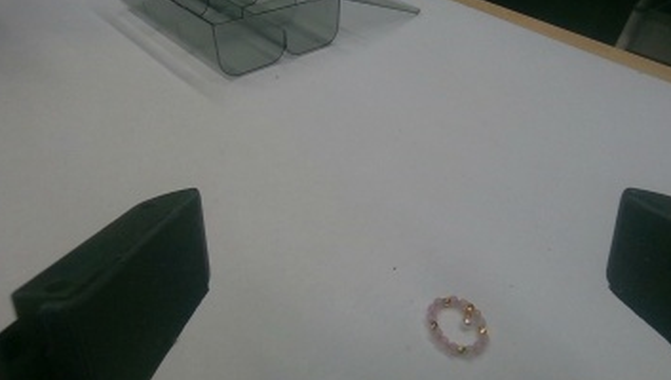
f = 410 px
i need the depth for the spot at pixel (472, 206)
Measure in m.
0.237 metres.
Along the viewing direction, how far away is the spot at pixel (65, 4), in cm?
41.7 centimetres.
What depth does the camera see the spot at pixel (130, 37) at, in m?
0.373 metres.
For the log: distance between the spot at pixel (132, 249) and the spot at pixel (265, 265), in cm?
13.8 centimetres.
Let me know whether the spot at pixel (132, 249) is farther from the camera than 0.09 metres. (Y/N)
N.
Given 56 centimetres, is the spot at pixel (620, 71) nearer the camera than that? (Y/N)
Y.
